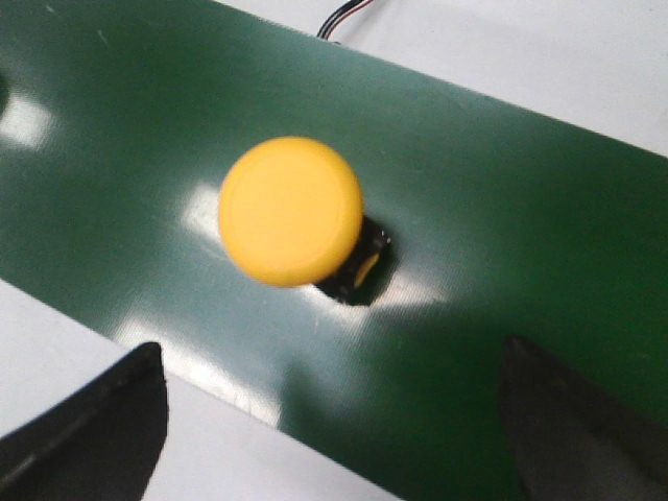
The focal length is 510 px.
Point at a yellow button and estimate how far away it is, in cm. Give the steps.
Location: (290, 209)
Edges: (291, 137), (291, 285)
Apparent size = 285 - 137 = 148 px
Real size ~ 3.6 cm
Depth = focal length * real size / apparent size = 510 * 3.6 / 148 = 12.4 cm
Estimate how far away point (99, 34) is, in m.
0.24
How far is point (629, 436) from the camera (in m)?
0.07
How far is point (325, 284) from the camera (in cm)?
15.6
